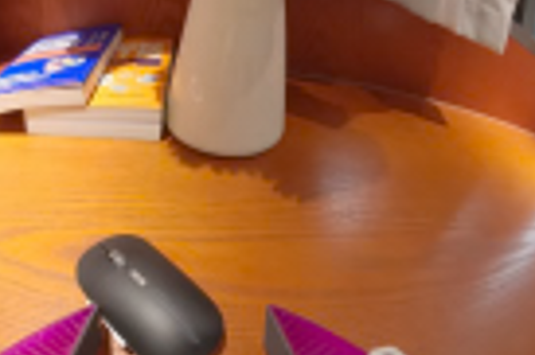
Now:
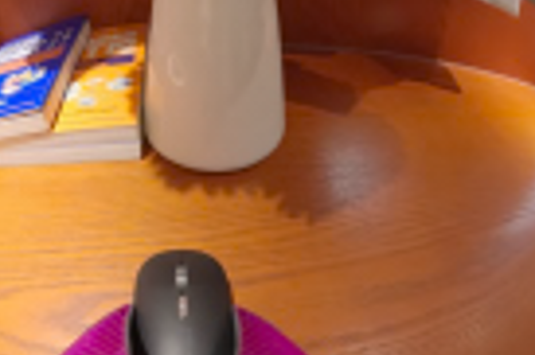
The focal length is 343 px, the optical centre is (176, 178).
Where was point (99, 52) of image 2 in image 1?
[130, 54]
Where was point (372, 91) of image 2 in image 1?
[363, 115]
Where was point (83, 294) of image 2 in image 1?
[100, 235]
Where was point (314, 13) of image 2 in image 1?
[318, 46]
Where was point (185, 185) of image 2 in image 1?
[196, 164]
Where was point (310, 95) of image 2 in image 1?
[307, 111]
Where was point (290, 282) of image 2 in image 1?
[281, 244]
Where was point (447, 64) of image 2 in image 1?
[437, 103]
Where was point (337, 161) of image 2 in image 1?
[326, 162]
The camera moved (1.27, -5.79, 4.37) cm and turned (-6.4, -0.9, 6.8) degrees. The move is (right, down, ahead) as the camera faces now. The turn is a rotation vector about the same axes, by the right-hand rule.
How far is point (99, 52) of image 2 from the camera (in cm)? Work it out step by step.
Same point in image 1: (130, 54)
Lens distortion: too large to triangulate
Depth: about 37.0 cm
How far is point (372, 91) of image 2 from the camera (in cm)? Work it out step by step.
Same point in image 1: (363, 115)
Lens distortion: too large to triangulate
Depth: about 36.0 cm
